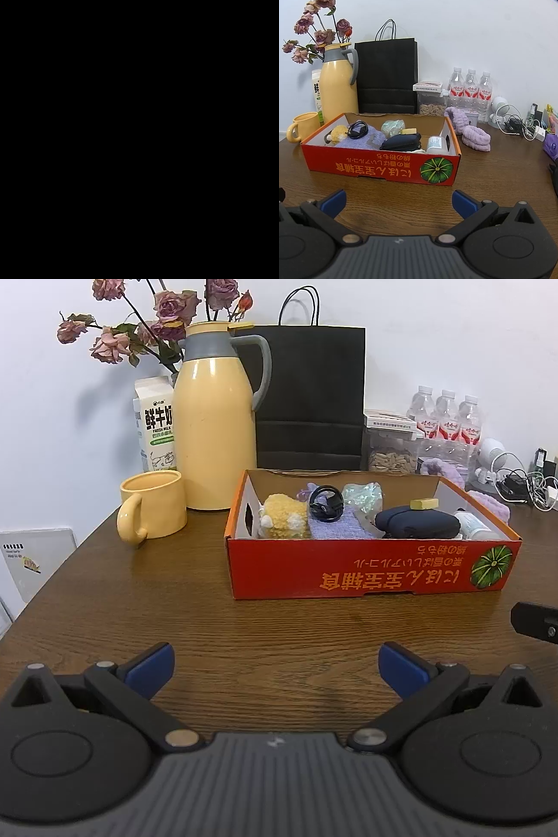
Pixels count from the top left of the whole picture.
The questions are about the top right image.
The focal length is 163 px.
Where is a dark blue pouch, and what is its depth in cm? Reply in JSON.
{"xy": [403, 143], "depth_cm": 29.5}
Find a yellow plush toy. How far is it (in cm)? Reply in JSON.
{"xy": [338, 133], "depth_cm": 37.6}
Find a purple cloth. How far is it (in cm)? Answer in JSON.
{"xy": [360, 140], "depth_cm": 35.9}
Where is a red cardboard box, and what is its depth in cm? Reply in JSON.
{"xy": [377, 167], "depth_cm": 30.2}
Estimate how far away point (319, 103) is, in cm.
61.1
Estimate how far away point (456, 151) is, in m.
0.290
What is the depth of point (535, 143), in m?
0.481
